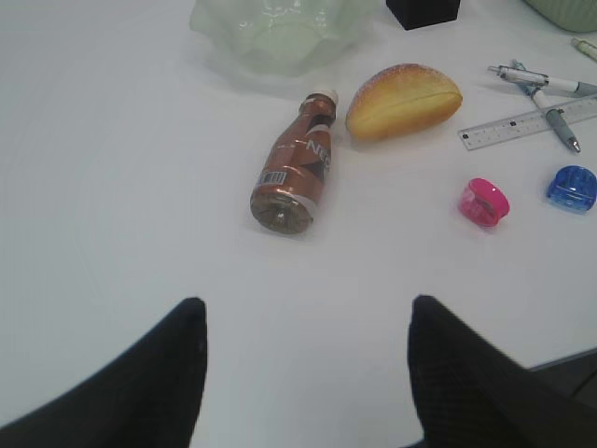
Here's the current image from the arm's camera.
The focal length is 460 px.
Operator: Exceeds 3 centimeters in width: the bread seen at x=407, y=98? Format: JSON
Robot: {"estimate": true}
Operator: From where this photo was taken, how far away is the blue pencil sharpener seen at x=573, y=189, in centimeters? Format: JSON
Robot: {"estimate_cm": 41.1}
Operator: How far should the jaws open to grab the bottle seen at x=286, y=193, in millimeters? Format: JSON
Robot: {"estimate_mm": 54}
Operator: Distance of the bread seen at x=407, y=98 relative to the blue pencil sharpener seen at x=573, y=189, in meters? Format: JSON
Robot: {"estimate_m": 0.168}
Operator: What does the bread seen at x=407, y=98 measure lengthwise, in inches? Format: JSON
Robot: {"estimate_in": 4.2}
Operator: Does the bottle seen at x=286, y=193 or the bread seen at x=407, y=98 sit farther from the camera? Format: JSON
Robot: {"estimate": "bread"}
